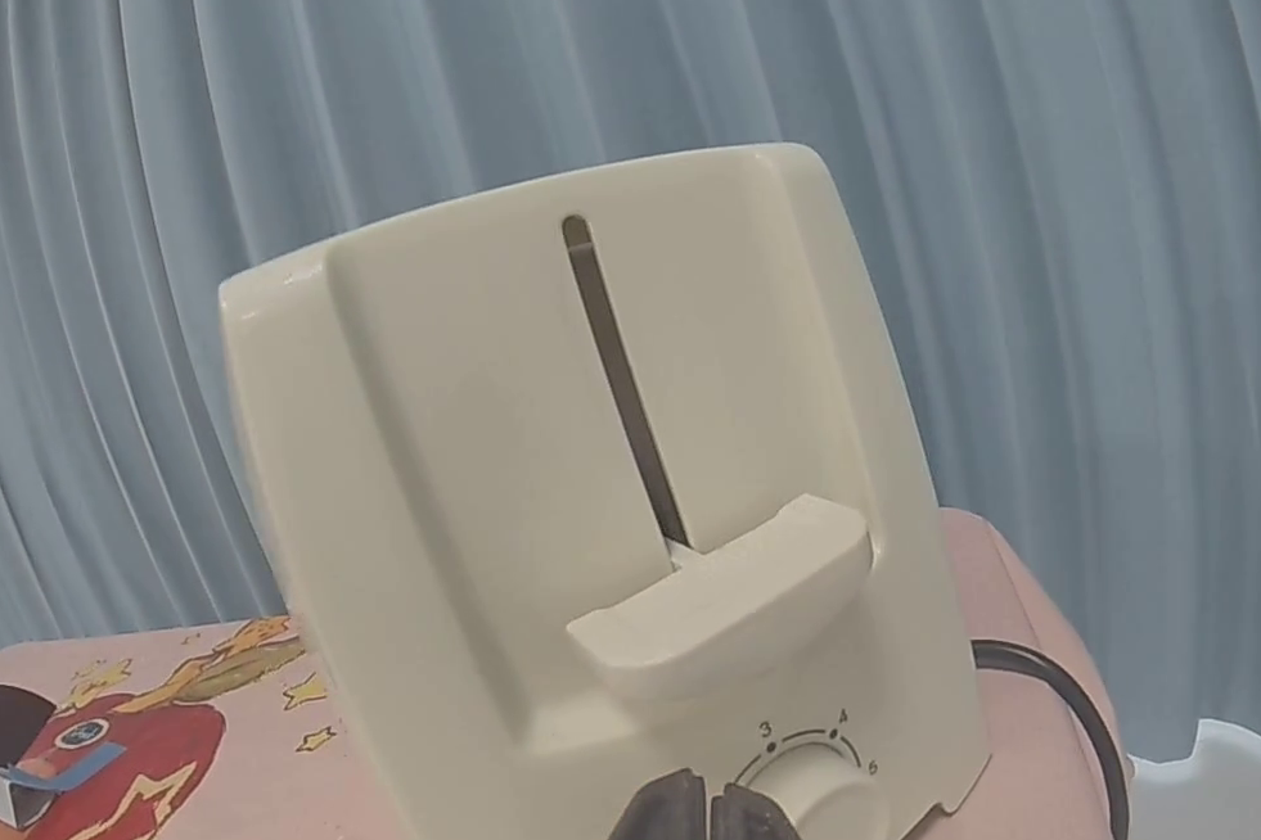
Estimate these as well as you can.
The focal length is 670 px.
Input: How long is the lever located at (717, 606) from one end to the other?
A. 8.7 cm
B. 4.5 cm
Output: B
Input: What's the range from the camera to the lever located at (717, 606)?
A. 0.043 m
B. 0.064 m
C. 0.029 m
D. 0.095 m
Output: D
